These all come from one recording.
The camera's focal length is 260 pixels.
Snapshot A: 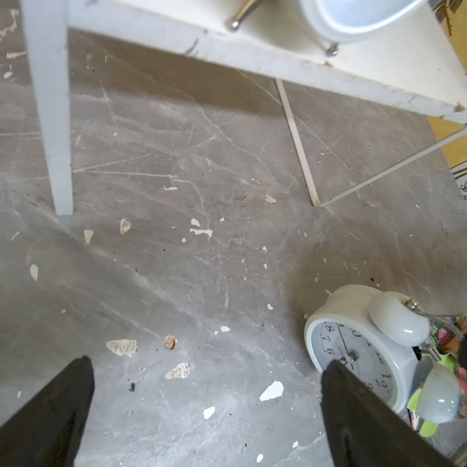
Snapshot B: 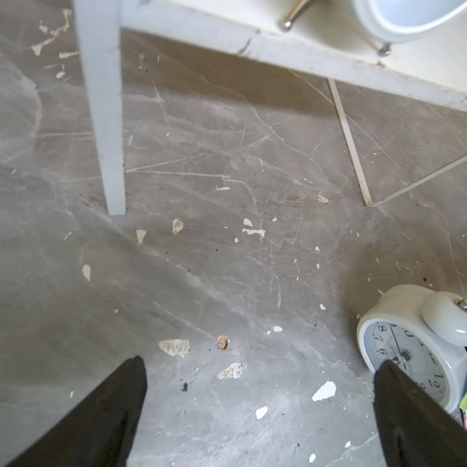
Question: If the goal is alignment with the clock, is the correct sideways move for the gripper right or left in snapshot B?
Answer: right

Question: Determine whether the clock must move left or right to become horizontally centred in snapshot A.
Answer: left

